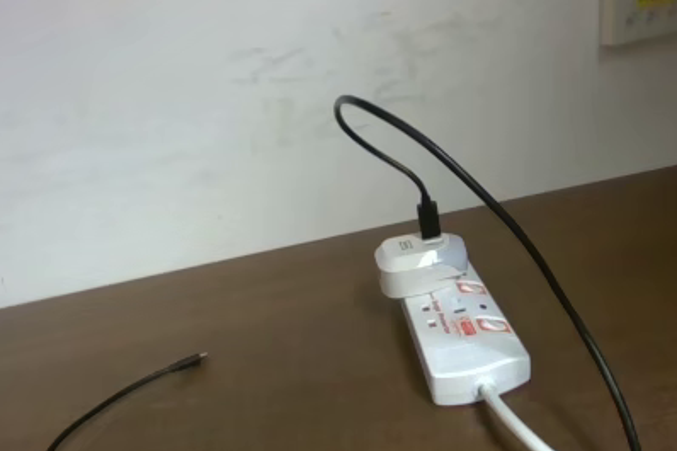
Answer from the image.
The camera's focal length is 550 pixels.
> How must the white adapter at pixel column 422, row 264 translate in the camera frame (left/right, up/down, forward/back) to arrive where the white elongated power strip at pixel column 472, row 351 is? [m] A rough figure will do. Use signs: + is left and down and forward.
[-0.02, 0.06, -0.06]
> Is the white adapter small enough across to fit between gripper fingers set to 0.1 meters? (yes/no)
Yes.
